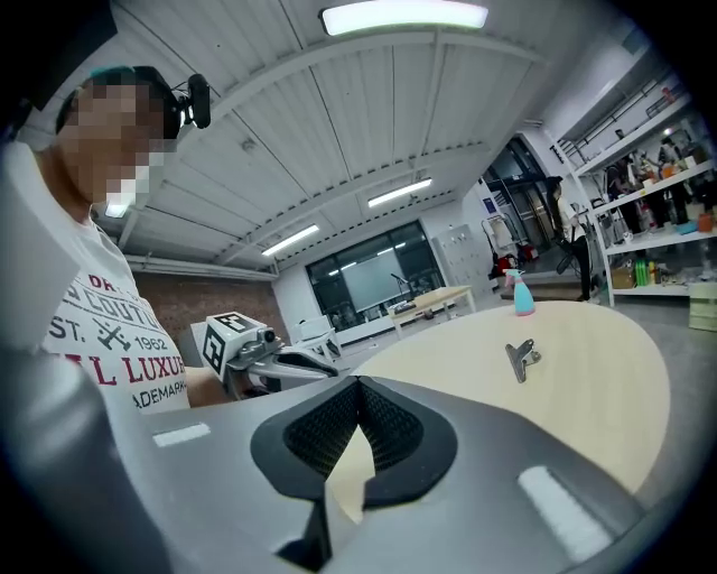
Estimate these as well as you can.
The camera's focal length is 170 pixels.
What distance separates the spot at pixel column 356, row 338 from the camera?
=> About 423.0 cm.
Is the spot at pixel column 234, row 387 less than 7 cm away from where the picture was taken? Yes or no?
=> No.
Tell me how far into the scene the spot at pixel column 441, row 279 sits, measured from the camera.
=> About 399.3 cm.
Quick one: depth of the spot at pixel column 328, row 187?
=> About 237.2 cm.
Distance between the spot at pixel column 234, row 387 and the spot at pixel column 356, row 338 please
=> About 422.3 cm.
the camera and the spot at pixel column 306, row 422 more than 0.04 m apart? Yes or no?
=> Yes.
